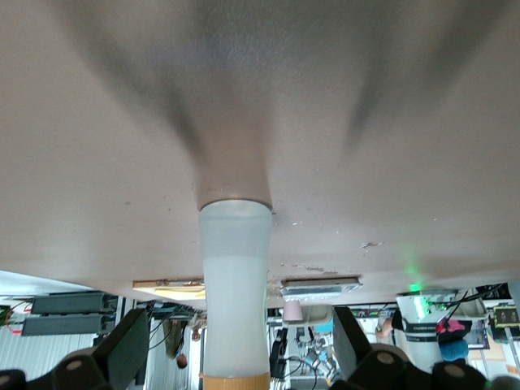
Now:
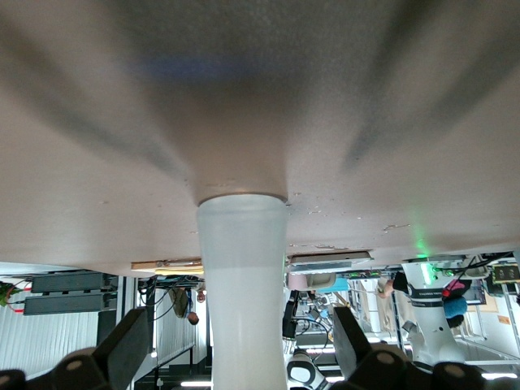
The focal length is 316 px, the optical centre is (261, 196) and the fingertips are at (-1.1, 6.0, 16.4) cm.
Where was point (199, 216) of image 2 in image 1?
[200, 219]
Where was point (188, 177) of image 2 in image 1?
[195, 180]
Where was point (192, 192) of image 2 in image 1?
[196, 196]
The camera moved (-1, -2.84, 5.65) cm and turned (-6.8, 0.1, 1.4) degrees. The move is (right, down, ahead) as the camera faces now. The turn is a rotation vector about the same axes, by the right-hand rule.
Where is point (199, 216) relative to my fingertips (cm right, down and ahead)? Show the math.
Same point in image 1: (200, 219)
Lens distortion: small
With the camera's turn undone = (200, 219) rotated by (6.8, -0.1, -1.4) degrees = (200, 183)
Parallax in y = 183 - 216 = -33 px
Pixels from centre = 183 - 196 = -13 px
Depth = (focal length * move down - pixels from centre * move ahead) / parallax = (316 * (-2.84) - (-13) * 5.65) / (-33) = (-897.44 - (-73.45)) / (-33) = -823.99 / (-33) = 25.0 cm
Right of the camera = (x - centre x) * depth / focal length = (199 - 261) * 25.0 / 316 = -4.9 cm
Down from the camera = (y - centre y) * depth / focal length = (216 - 196) * 25.0 / 316 = 1.6 cm
Offset = (right, down, depth) - fingertips = (-4.9, 1.6, 25.0) - (-1.1, 6.0, 16.4) = (-3.8, -4.4, 8.6) cm
Between the fingers? no
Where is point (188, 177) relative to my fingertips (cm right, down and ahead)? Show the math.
Same point in image 1: (195, 180)
Lens distortion: small
With the camera's turn undone = (195, 180) rotated by (6.8, -0.1, -1.4) degrees = (193, 144)
Parallax in y = 144 - 177 = -33 px
Pixels from centre = 144 - 196 = -52 px
Depth = (focal length * move down - pixels from centre * move ahead) / parallax = (316 * (-2.84) - (-52) * 5.65) / (-33) = (-897.44 - (-293.8)) / (-33) = -603.64 / (-33) = 18.3 cm
Right of the camera = (x - centre x) * depth / focal length = (188 - 261) * 18.3 / 316 = -4.2 cm
Down from the camera = (y - centre y) * depth / focal length = (177 - 196) * 18.3 / 316 = -1.1 cm
Offset = (right, down, depth) - fingertips = (-4.2, -1.1, 18.3) - (-1.1, 6.0, 16.4) = (-3.1, -7.1, 1.9) cm
Between the fingers? no
